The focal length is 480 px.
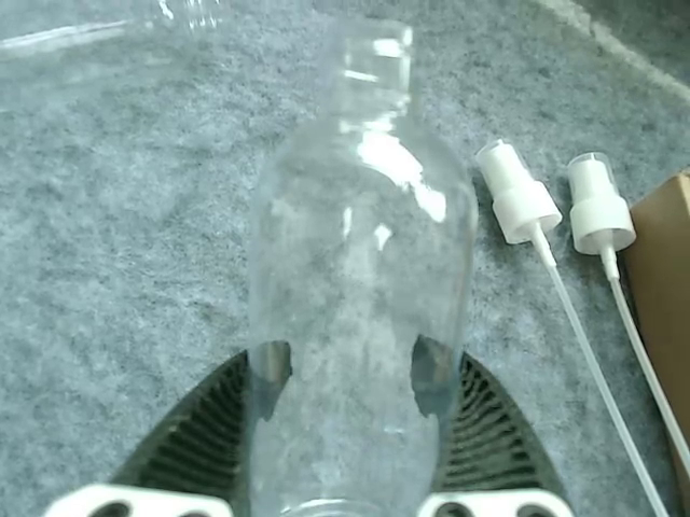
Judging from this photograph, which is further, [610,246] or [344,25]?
[344,25]

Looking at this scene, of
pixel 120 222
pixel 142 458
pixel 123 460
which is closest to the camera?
pixel 142 458

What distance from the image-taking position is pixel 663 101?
25.2 cm

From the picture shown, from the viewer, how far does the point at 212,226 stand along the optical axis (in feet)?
0.623

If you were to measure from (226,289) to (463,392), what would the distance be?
0.317 ft

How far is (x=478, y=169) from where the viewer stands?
218 millimetres

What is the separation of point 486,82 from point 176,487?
0.220m

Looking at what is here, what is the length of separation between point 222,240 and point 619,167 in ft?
0.606

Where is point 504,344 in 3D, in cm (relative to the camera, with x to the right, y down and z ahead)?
(5.6, 3.3, 18.8)

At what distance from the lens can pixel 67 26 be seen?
0.215 m

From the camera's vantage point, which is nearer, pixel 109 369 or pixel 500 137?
pixel 109 369

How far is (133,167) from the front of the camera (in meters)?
0.194

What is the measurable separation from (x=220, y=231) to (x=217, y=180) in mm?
23

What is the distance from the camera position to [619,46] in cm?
26.3

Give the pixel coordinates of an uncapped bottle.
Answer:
(361, 248)

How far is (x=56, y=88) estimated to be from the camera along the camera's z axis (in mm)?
202

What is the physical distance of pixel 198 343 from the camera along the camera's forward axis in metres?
0.172

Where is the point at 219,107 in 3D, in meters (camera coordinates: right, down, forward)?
(-0.060, -0.066, 0.211)
